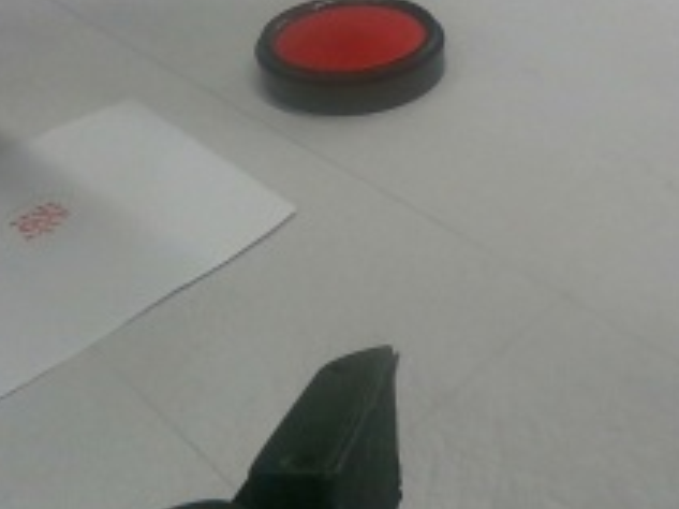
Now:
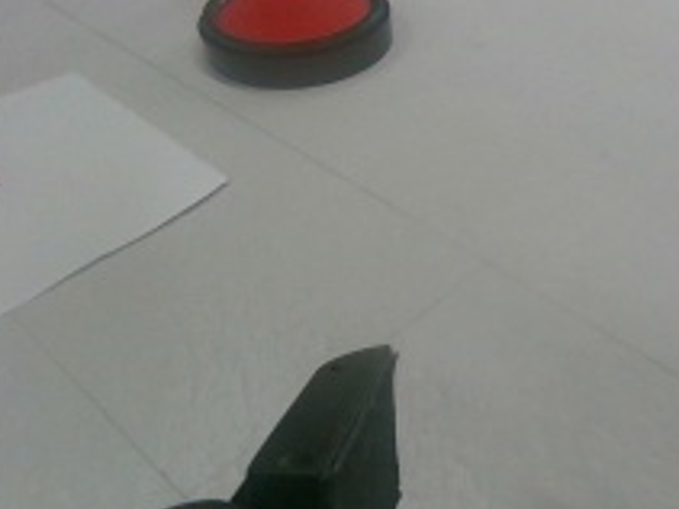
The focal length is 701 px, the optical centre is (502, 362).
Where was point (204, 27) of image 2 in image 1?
[261, 53]
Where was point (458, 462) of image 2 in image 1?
[553, 498]
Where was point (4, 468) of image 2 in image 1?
[102, 505]
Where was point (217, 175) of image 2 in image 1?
[285, 204]
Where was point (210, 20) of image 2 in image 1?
[268, 47]
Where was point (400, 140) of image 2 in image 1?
[463, 168]
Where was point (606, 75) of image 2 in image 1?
[661, 102]
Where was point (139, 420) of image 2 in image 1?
[232, 455]
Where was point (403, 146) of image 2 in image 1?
[467, 175]
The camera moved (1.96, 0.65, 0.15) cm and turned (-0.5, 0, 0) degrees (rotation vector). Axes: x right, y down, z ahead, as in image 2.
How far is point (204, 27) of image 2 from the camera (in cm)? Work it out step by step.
Match in image 1: (261, 53)
Lens distortion: small
Without the rotation = (261, 53) rotated by (0.5, 0, 0) degrees = (260, 46)
Parallax in x = 260 - 204 = 56 px
Pixels from centre = 260 - 502 = -242 px
Depth = (focal length × move right - pixels from centre × move ahead) / parallax = (701 × 1.96 - (-242) × 0.15) / 56 = (1373.96 - (-36.3)) / 56 = 1410.26 / 56 = 25.2 cm
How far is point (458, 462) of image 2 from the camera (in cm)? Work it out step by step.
Match in image 1: (553, 498)
Lens distortion: small
Without the rotation = (553, 498) rotated by (0.5, 0, 0) degrees = (553, 492)
Parallax in x = 553 - 458 = 95 px
Pixels from centre = 553 - 502 = 51 px
Depth = (focal length × move right - pixels from centre × move ahead) / parallax = (701 × 1.96 - 51 × 0.15) / 95 = (1373.96 - 7.65) / 95 = 1366.31 / 95 = 14.4 cm
